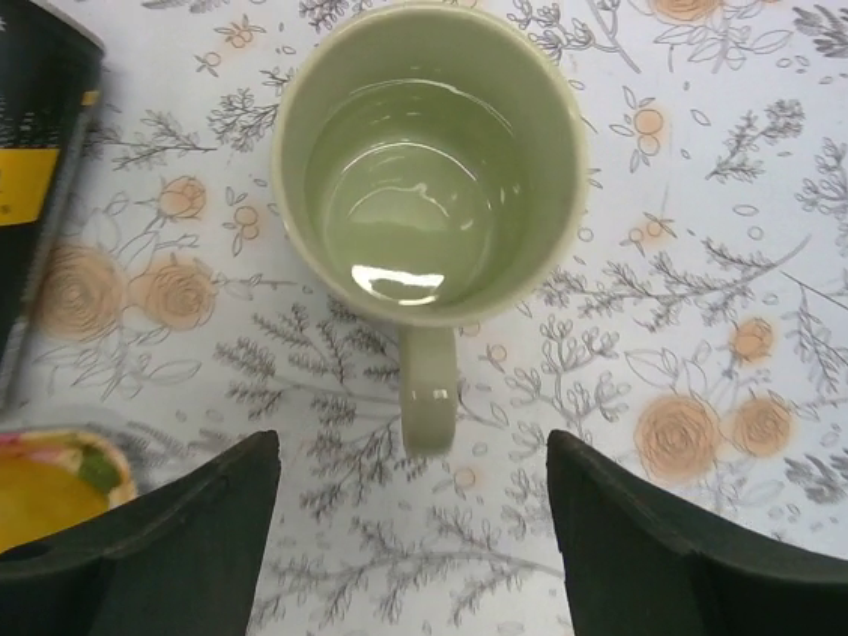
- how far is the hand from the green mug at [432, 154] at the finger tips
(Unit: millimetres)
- 139 millimetres
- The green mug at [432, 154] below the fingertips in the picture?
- no
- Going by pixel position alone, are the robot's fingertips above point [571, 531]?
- yes
